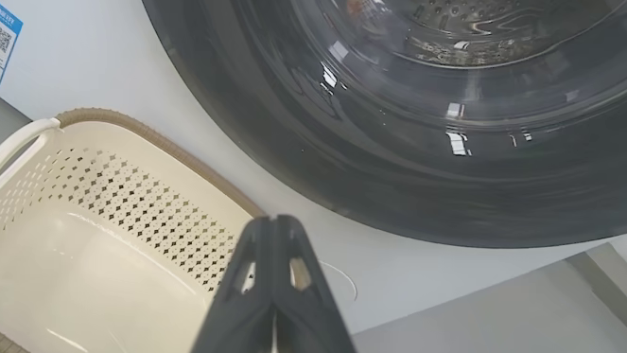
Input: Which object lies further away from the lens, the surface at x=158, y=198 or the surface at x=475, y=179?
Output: surface at x=158, y=198
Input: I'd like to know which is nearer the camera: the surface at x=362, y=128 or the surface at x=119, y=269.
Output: surface at x=362, y=128
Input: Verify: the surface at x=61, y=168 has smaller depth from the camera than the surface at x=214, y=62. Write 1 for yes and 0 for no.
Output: 0
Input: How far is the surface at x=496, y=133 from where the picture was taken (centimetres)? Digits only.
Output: 35.7
